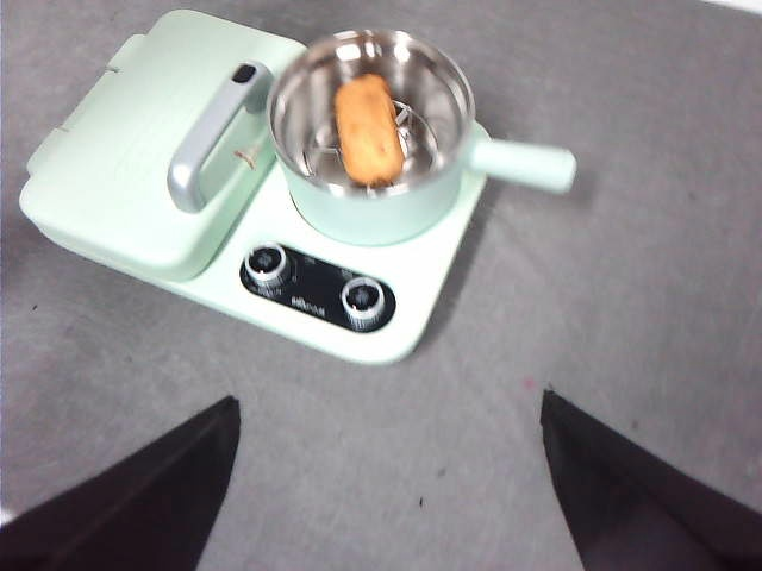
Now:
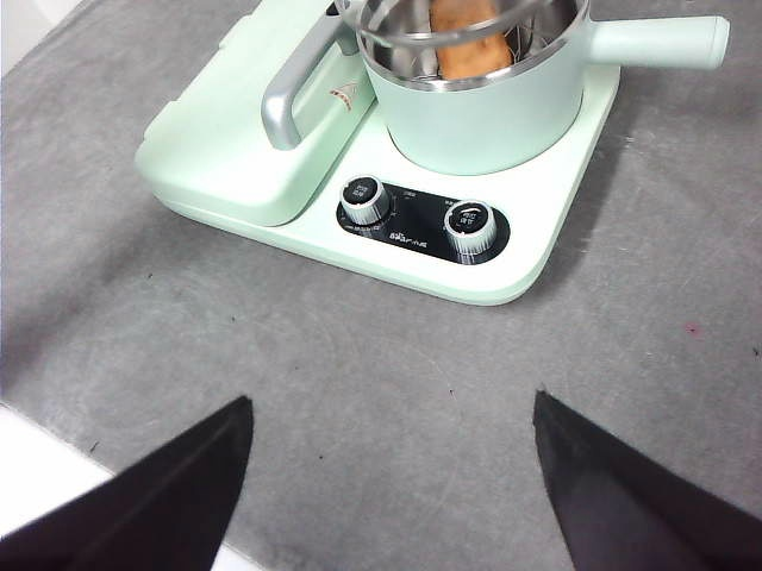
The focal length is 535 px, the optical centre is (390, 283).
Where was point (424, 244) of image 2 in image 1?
[322, 310]
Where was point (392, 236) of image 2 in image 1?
[293, 300]
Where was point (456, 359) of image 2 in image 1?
[345, 405]
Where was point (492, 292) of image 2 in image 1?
[379, 361]
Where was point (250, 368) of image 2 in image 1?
[152, 410]
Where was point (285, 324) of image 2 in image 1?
[185, 366]
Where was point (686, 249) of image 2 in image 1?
[528, 314]
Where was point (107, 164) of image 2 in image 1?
out of view
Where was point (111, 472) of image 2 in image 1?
[12, 515]
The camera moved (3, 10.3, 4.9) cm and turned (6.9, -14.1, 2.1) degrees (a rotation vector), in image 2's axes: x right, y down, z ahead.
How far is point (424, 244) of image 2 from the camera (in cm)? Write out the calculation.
Same point in image 1: (322, 310)
Lens distortion: small
Corrected for the turn = (322, 310) rotated by (-6.9, 14.1, -2.1) degrees = (457, 376)
Shift in y = 376 - 244 = 132 px
Pixels from centre = 376 - 283 = 93 px
Depth = (focal length × move down - pixels from centre × move ahead) / shift = (535 × 10.3 - 93 × 4.9) / 132 = (5510.5 - 455.7) / 132 = 5054.8 / 132 = 38.3 cm
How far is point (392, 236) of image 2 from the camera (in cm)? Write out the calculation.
Same point in image 1: (293, 300)
Lens distortion: small
Corrected for the turn = (293, 300) rotated by (-6.9, 14.1, -2.1) degrees = (427, 366)
Shift in y = 366 - 236 = 130 px
Pixels from centre = 366 - 283 = 83 px
Depth = (focal length × move down - pixels from centre × move ahead) / shift = (535 × 10.3 - 83 × 4.9) / 130 = (5510.5 - 406.7) / 130 = 5103.8 / 130 = 39.3 cm
